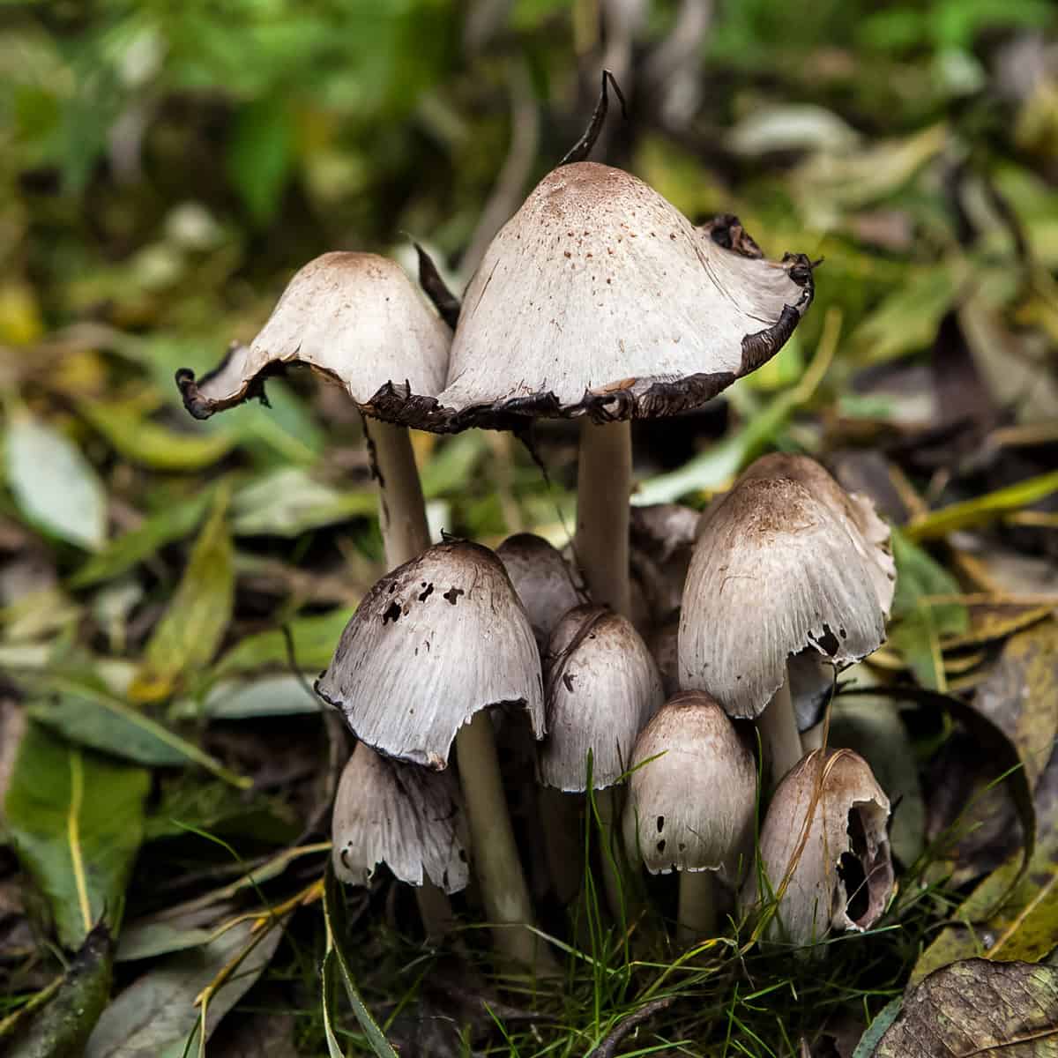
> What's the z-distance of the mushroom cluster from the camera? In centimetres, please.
31.2
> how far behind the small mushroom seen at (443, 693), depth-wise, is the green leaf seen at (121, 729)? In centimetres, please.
11.3
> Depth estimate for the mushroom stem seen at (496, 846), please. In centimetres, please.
32.0
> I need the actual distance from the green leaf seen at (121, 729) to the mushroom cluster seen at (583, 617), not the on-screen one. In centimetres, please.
14.1
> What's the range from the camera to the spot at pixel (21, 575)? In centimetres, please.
51.5
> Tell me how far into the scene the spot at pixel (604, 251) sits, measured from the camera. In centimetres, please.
29.0
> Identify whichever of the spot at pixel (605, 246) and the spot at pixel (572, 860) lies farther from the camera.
spot at pixel (572, 860)
